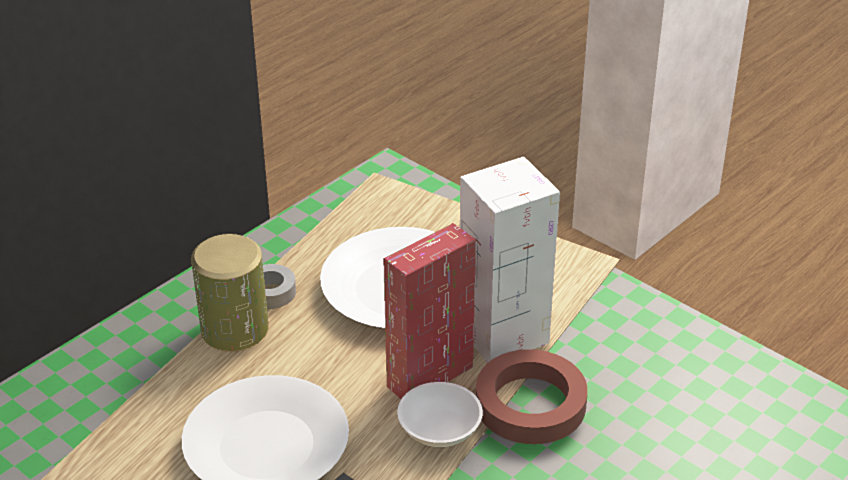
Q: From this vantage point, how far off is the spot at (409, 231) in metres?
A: Around 1.66 metres.
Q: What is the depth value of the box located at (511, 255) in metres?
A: It's roughly 1.42 metres from the lens.
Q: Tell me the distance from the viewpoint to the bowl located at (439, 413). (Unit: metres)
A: Maybe 1.44 metres.
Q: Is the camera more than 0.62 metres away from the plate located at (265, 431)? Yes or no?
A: Yes
